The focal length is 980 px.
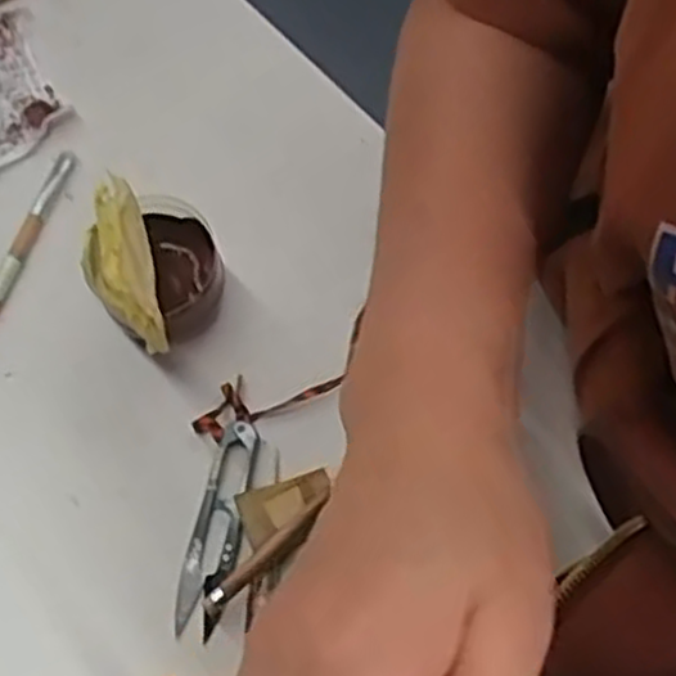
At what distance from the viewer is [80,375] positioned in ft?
1.636

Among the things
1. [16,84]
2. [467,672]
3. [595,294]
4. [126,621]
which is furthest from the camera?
[16,84]

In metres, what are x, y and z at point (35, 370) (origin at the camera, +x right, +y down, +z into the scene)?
(-0.156, 0.017, 0.499)

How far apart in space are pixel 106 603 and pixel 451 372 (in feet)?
0.870

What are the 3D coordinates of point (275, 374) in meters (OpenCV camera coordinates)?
(-0.031, 0.018, 0.485)

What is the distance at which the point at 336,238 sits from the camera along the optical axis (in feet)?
1.706

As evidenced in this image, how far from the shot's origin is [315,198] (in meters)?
0.533

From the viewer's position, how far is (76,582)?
18.02 inches

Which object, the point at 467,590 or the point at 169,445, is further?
the point at 169,445

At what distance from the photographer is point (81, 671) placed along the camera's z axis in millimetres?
442

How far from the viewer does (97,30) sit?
1.885 ft

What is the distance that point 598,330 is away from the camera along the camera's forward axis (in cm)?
41.2

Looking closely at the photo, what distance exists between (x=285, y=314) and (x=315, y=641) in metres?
0.301

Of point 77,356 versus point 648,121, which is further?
point 77,356

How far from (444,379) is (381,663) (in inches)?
3.22

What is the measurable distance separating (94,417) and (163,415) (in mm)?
35

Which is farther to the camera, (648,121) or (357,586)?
(648,121)

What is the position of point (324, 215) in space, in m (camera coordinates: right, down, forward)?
(-0.007, -0.065, 0.527)

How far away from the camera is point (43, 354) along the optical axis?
1.652ft

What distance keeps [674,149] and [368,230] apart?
11.38 inches

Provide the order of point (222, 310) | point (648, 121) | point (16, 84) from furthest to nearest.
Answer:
point (16, 84) > point (222, 310) > point (648, 121)

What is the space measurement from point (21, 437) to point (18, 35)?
0.242m

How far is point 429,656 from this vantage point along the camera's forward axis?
20.8 centimetres
